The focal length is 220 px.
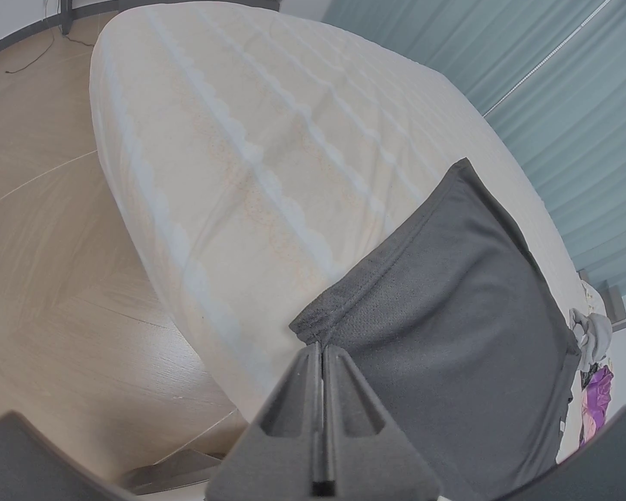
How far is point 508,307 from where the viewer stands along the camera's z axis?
21.6cm

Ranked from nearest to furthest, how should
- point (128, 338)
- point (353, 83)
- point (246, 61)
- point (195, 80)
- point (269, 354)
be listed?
point (269, 354) < point (195, 80) < point (246, 61) < point (353, 83) < point (128, 338)

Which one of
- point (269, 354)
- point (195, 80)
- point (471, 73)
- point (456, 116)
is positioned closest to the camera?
point (269, 354)

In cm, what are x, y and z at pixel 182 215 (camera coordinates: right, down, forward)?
(-8.1, -2.1, 12.6)

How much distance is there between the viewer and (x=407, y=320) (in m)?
0.149

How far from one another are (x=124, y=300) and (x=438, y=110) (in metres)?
0.845

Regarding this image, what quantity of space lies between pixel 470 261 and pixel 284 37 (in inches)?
16.42

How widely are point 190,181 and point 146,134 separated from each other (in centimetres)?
6.1

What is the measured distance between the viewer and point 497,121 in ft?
3.322

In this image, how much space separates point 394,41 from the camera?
3.903ft

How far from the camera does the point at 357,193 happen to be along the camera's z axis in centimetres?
18.4

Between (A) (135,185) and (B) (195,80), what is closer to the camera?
(A) (135,185)

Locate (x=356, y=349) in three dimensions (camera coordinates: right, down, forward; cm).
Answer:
(2.6, 6.0, 12.9)

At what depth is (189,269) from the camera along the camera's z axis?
122 millimetres

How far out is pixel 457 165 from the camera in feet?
0.980

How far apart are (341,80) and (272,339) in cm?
33.3

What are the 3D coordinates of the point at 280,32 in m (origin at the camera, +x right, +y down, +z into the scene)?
(-0.059, -0.357, 0.269)

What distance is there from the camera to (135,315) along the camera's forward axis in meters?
0.400

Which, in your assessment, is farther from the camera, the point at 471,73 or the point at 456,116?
the point at 471,73

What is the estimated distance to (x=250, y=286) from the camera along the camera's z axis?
0.126 meters

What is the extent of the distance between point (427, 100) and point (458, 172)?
28.6cm

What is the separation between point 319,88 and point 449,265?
0.246m

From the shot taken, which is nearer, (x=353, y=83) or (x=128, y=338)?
(x=353, y=83)
